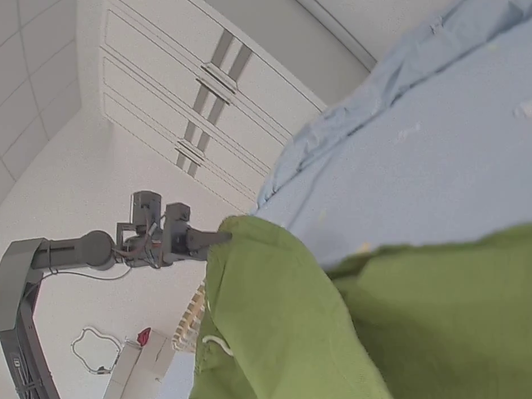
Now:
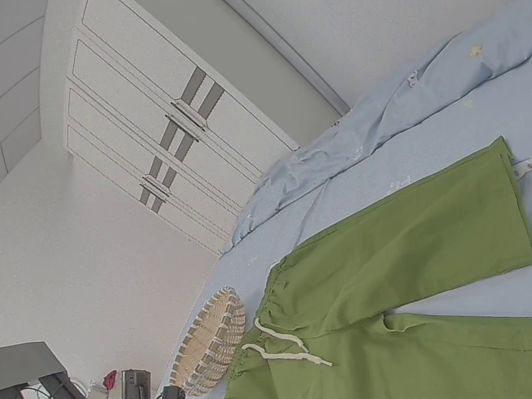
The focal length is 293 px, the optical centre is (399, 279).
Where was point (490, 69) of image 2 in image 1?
[520, 10]
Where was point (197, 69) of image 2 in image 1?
[225, 32]
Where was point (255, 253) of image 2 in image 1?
[273, 213]
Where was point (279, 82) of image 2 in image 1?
[310, 44]
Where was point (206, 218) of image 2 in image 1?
[240, 182]
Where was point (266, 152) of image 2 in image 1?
[297, 115]
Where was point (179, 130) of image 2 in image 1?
[210, 94]
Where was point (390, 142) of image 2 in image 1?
[409, 93]
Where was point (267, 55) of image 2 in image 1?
[298, 17]
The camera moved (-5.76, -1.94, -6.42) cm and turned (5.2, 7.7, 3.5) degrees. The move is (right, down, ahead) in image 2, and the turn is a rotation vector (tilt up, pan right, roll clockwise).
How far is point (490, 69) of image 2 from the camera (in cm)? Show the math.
In image 1: (520, 10)
Lens distortion: too large to triangulate
Depth by eye ≈ 51.4 cm
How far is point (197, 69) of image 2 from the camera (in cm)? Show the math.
In image 1: (225, 32)
Lens distortion: too large to triangulate
Depth by eye ≈ 100.5 cm
